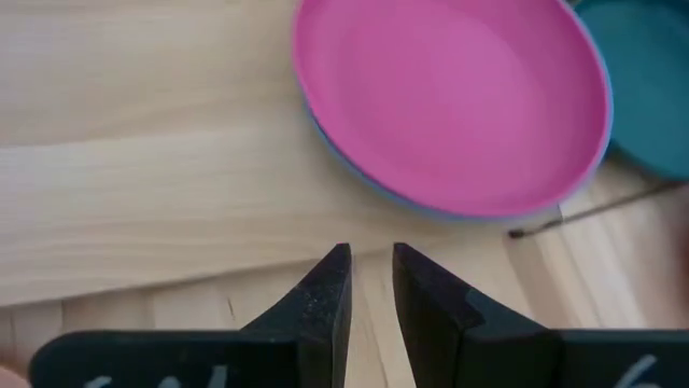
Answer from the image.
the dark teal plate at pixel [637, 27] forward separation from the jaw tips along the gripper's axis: 27.6 centimeters
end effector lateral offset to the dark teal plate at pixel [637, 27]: 27.3 centimeters right
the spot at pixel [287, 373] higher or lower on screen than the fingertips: lower
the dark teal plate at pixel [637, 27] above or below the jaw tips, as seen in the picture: above
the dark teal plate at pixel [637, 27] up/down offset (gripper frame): 9.0 centimeters up
